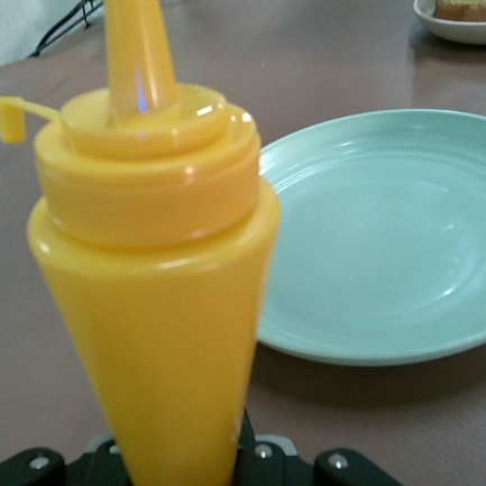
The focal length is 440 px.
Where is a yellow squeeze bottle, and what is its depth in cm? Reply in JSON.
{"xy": [153, 223], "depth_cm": 6.0}
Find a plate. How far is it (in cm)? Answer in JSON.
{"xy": [432, 227], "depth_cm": 23.2}
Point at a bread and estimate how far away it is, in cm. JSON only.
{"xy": [455, 6], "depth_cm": 39.9}
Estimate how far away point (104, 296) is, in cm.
6.3
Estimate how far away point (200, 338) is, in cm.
7.0
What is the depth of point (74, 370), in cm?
24.1
